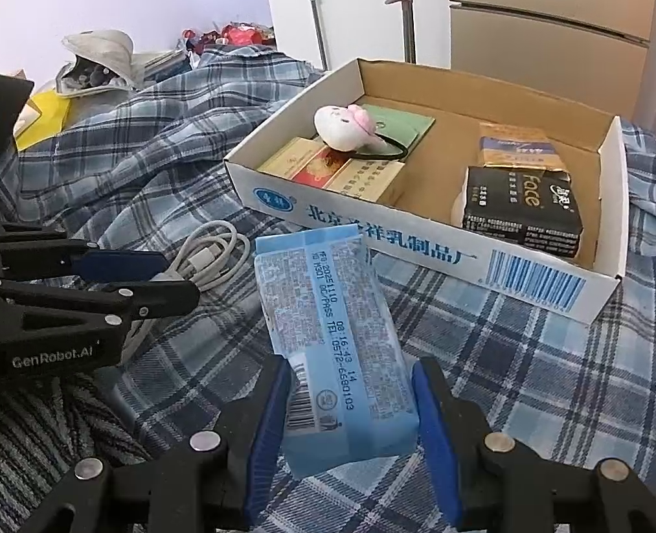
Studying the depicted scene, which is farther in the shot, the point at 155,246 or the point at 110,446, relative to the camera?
the point at 155,246

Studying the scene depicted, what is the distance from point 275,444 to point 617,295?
20.2 cm

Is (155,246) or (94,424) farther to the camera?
(155,246)

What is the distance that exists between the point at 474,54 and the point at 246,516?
108.4 cm

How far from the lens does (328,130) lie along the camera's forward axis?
0.246 m

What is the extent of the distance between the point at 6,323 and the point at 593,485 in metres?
0.172

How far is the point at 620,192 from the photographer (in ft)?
0.605

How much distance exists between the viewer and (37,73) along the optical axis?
1.764 meters

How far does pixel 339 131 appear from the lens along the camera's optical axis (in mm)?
241

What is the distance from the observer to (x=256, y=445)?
7.9 cm

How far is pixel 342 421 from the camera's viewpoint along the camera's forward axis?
10.4 cm

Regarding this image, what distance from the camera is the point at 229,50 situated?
431 millimetres

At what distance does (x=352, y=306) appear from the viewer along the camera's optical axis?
4.84 inches

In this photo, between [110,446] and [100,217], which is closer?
[110,446]

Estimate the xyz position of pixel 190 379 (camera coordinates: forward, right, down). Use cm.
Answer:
(18.6, -7.0, 5.7)

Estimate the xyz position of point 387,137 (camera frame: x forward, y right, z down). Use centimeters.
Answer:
(28.4, 4.4, -9.6)

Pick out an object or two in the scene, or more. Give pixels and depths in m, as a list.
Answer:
- blue tissue pack (335, 344): 0.116 m

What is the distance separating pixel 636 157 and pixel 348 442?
0.323 metres
